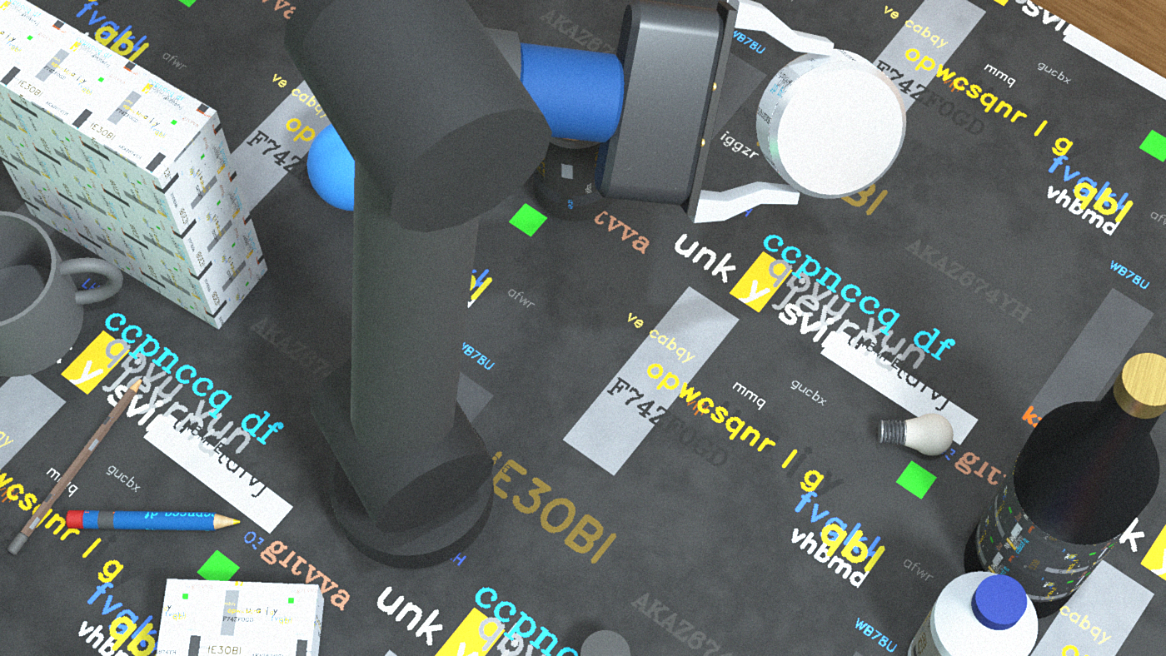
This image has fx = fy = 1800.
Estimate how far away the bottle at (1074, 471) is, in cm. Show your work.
True size ≈ 7.4 cm
Edges: (1026, 441), (1139, 512)
Size in the image = √((1139 − 1026)² + (512 − 441)²) = 133 px
Depth = focal length × true size / size in the image = 1800 × 7.4 / 133 = 100.2 cm
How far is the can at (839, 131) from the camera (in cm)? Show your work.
True size ≈ 8.8 cm
Edges: (778, 71), (882, 174)
Size in the image = √((882 − 778)² + (174 − 71)²) = 146 px
Depth = focal length × true size / size in the image = 1800 × 8.8 / 146 = 108.5 cm
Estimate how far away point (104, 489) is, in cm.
122.3
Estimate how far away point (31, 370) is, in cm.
125.5
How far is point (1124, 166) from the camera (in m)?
1.34
